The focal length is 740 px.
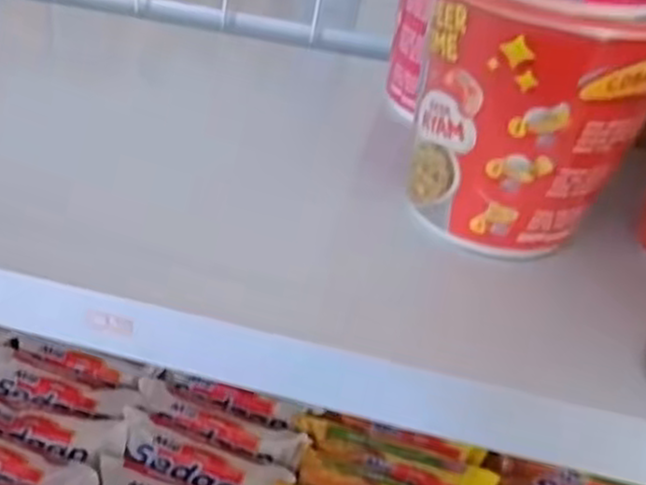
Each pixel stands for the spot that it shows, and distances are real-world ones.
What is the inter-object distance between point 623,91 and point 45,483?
1.546ft

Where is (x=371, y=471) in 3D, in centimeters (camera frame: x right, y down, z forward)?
(3.5, 18.7, 61.4)

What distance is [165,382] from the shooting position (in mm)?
651

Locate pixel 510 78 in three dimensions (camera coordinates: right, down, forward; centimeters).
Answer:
(6.6, -6.0, 29.1)

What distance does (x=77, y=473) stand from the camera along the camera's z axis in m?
0.56

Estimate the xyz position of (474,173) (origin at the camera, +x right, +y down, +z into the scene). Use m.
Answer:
(0.059, -0.028, 0.321)

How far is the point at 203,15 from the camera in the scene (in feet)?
1.76

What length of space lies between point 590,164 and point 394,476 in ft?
1.24

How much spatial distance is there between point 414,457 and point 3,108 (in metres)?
0.48

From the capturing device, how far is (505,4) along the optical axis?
0.28 m

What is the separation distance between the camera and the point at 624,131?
0.31m

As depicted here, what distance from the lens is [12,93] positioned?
0.65 m

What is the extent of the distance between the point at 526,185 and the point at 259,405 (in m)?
0.40

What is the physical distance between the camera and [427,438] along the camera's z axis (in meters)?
0.65

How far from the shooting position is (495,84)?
0.970 ft

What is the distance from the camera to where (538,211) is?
12.90 inches
